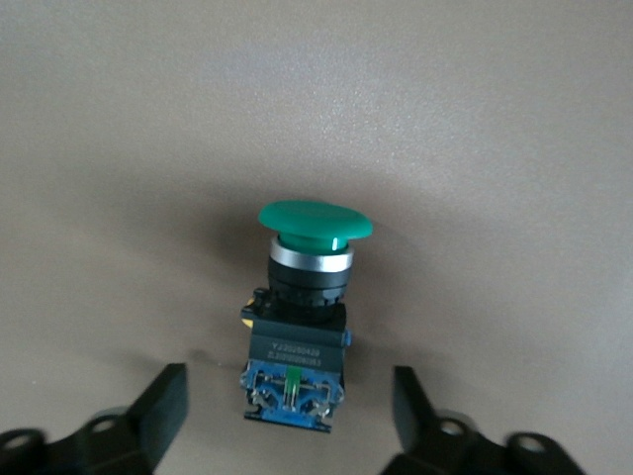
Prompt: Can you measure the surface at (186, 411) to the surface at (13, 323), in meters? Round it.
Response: 0.09 meters

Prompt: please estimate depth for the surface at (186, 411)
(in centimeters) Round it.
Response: 15 centimeters

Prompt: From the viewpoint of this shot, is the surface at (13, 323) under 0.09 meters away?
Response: No

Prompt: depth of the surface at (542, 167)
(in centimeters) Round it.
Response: 14 centimeters

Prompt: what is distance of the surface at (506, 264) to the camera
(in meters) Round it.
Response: 0.15 meters

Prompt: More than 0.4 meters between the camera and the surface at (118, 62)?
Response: No

